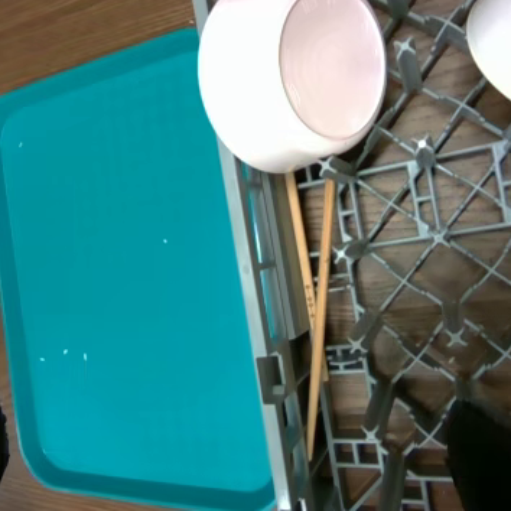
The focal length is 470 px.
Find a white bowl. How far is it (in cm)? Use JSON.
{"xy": [293, 44], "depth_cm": 23.8}
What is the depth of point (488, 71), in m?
0.23
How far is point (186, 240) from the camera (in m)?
0.41
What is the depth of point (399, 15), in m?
0.33
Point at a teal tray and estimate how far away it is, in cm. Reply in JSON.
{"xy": [139, 417], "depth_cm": 44.4}
